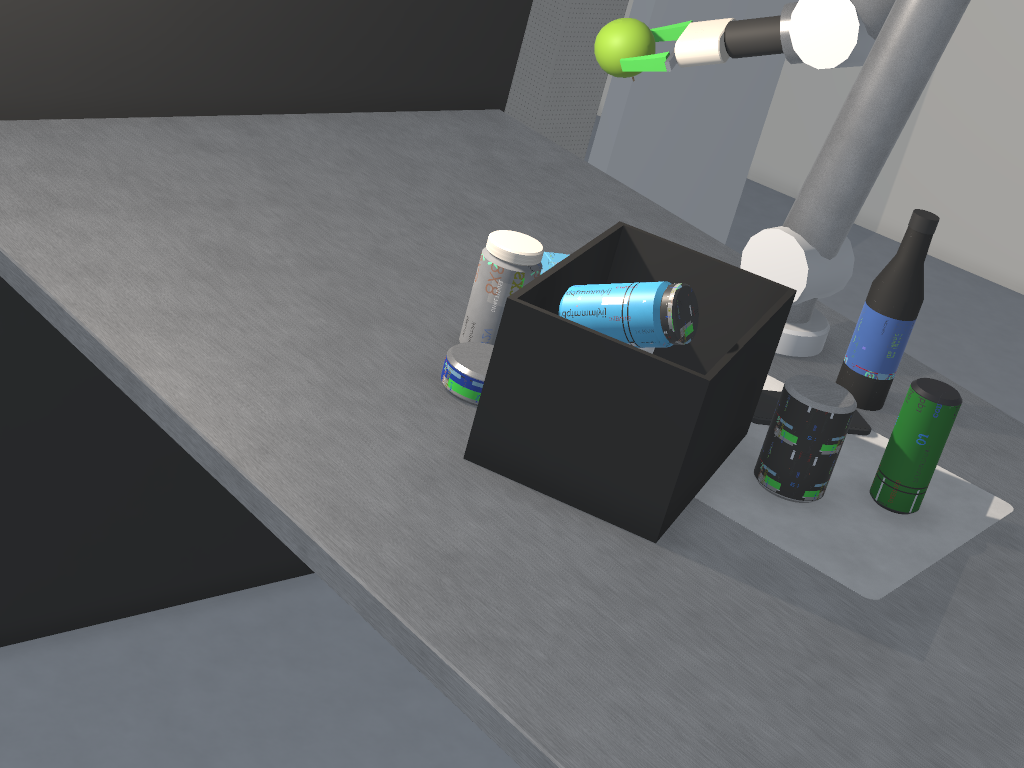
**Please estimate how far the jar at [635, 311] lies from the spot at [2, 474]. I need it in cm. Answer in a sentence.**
I'd say 115 centimetres.

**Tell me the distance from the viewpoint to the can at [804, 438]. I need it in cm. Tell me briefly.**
174 centimetres, roughly.

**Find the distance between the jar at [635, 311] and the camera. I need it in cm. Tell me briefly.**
163 centimetres.

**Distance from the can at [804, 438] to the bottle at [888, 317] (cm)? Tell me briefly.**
Roughly 30 centimetres.

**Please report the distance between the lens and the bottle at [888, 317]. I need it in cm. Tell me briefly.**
Maybe 198 centimetres.

